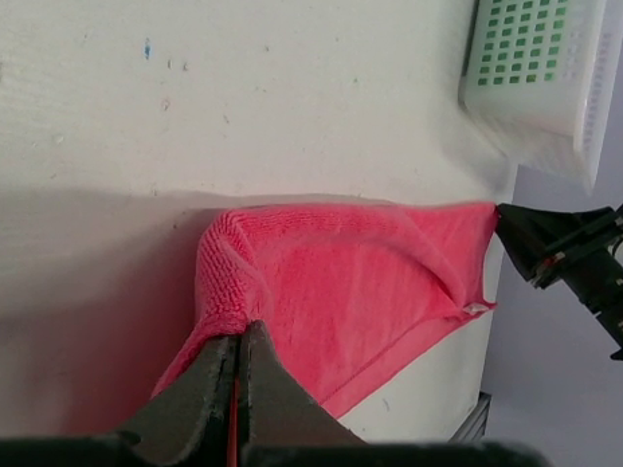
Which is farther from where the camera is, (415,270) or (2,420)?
(415,270)

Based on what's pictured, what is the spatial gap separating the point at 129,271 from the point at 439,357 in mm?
467

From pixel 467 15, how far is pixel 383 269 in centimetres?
25.4

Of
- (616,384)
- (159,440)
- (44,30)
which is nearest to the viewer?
(159,440)

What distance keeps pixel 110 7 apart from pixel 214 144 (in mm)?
65

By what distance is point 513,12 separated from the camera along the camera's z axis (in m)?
0.450

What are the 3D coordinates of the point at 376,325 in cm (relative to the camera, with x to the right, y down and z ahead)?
(4.5, 6.4, 36.9)

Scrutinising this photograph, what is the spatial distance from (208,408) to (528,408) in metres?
0.912

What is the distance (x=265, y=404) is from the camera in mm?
84

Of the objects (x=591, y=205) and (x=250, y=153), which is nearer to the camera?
(x=250, y=153)

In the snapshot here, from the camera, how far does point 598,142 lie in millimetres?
698

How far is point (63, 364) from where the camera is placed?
16.0 cm

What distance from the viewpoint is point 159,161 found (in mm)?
183

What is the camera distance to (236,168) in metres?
0.222

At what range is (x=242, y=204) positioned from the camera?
0.752ft

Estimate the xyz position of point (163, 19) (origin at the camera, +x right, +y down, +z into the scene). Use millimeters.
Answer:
(-51, -73, 175)

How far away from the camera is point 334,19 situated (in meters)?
0.274

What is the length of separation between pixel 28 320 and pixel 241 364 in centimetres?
7.9

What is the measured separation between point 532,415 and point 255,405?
91.0cm

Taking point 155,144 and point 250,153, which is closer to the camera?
point 155,144

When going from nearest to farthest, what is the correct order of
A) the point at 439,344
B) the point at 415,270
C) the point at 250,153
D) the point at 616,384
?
the point at 250,153, the point at 415,270, the point at 439,344, the point at 616,384

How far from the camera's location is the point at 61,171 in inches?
5.89

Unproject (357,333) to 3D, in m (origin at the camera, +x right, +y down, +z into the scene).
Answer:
(0.029, 0.065, 0.342)
